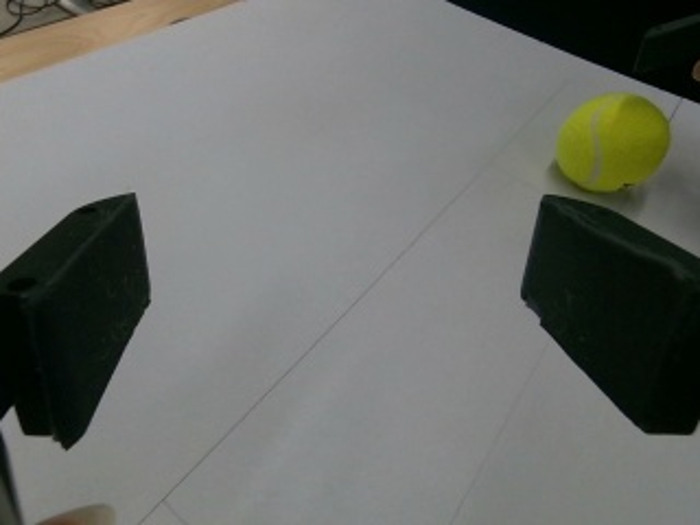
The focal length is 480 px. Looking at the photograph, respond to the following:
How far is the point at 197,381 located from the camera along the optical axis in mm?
209

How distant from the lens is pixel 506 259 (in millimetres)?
303

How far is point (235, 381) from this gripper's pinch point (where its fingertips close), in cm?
12.9

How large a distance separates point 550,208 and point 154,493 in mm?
171

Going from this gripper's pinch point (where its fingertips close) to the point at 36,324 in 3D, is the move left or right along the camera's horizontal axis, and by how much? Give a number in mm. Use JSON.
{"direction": "left", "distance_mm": 35}

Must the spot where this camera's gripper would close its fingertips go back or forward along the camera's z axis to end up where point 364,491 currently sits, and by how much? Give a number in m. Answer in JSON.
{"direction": "forward", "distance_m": 0.087}

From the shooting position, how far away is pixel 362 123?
368 mm

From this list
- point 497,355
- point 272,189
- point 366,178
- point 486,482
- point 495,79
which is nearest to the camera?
point 486,482

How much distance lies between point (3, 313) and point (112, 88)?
338 mm

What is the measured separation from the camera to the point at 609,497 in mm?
218

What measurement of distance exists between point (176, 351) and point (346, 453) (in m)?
0.090

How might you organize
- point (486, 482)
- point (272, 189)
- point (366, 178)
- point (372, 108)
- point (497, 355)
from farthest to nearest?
point (372, 108), point (366, 178), point (272, 189), point (497, 355), point (486, 482)

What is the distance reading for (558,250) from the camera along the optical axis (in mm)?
94

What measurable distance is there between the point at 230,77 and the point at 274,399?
0.274 meters

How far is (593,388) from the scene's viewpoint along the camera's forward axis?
254 mm

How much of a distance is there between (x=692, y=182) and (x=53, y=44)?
54.9 cm

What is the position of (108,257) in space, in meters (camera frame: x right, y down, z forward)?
(-0.039, -0.001, 0.072)

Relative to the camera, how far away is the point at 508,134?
1.305ft

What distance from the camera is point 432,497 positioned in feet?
0.656

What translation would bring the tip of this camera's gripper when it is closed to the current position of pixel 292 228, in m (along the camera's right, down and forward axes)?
(-0.030, -0.016, 0.175)

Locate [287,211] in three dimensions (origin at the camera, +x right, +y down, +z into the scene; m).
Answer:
(-0.039, -0.032, 0.291)

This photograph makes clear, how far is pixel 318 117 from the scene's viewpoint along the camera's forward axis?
0.363m

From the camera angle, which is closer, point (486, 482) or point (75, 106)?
point (486, 482)

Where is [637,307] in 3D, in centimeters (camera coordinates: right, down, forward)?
(4.5, 0.7, 7.8)

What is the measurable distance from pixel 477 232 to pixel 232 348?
176mm

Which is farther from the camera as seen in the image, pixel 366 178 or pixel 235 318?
pixel 366 178

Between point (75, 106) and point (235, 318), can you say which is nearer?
point (235, 318)
